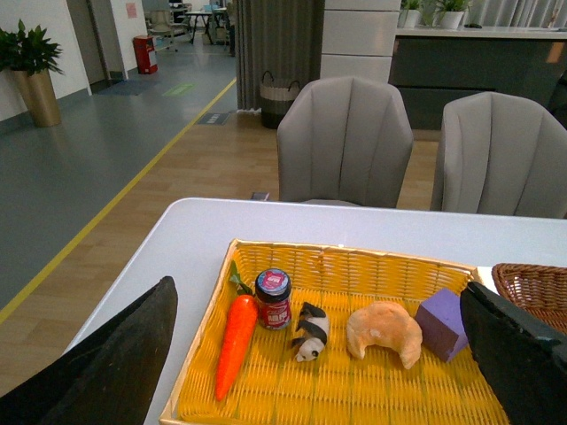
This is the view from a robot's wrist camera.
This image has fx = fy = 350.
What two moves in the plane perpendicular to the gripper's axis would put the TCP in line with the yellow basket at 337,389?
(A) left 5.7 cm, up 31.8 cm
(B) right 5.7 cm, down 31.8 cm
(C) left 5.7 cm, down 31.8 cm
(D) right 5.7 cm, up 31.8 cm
(B)
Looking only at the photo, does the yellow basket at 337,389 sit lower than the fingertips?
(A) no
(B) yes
(B)
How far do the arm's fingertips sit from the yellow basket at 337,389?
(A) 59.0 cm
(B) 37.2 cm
(B)
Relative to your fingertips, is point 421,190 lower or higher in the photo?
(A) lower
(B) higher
(B)
